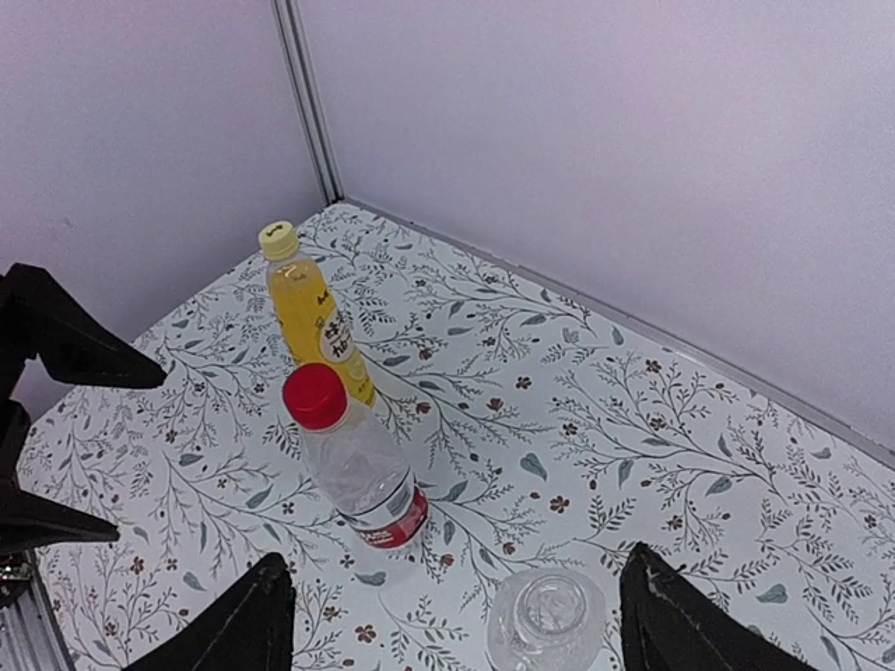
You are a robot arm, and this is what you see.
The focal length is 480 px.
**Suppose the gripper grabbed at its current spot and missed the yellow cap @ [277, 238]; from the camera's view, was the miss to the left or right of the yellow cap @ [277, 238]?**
right

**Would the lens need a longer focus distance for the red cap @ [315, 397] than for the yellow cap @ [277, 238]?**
no

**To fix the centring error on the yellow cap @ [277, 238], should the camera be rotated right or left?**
left

